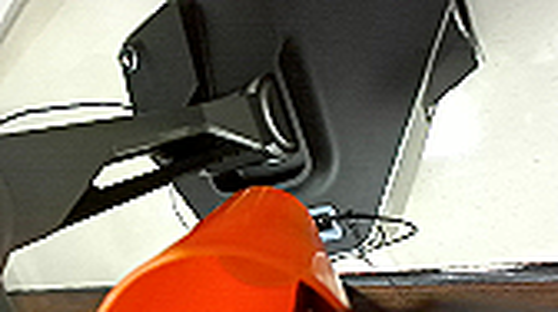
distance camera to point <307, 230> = 14.2cm
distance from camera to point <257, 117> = 40.6cm
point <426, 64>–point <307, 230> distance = 33.0cm
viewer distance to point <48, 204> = 21.2cm
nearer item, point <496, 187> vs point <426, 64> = point <426, 64>
